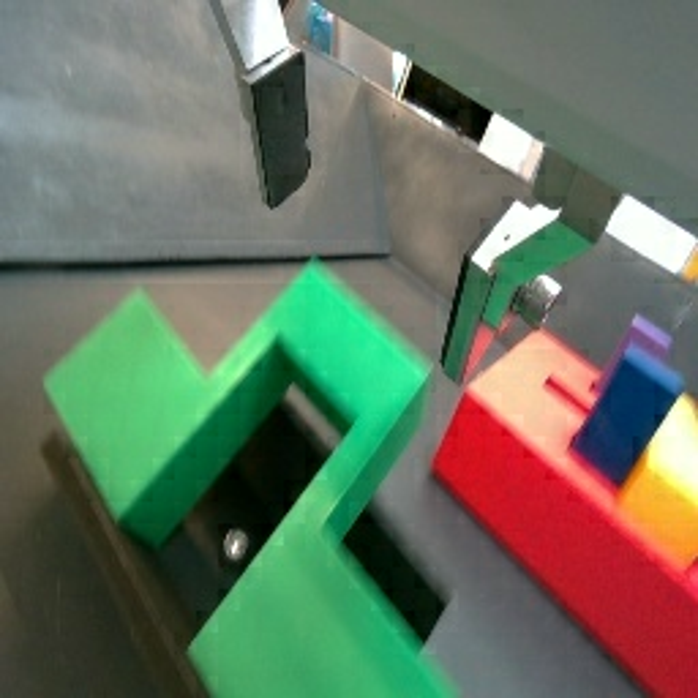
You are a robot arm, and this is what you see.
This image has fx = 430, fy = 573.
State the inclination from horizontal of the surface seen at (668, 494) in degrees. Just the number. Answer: 86
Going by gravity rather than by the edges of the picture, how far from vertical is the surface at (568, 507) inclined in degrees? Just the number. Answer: 1
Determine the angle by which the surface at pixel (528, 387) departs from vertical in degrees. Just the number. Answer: 89
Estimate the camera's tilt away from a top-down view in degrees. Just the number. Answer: 65
